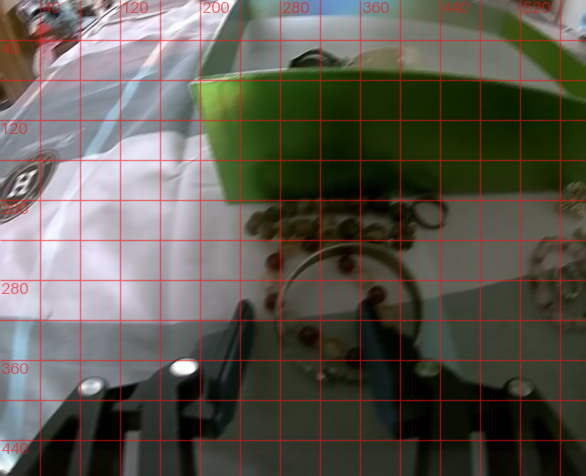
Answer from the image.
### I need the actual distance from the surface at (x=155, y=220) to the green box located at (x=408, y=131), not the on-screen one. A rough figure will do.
5 inches

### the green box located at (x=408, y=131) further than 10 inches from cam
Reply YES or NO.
NO

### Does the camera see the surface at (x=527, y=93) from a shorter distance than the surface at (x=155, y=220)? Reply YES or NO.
YES

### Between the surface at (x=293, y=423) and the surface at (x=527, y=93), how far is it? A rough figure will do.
7 inches

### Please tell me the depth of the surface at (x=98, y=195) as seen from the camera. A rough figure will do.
7 inches

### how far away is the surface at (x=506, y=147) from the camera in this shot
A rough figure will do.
5 inches

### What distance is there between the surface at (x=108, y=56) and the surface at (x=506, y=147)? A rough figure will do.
19 inches

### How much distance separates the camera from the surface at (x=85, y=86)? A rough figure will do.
11 inches

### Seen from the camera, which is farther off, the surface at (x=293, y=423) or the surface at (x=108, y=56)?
the surface at (x=108, y=56)

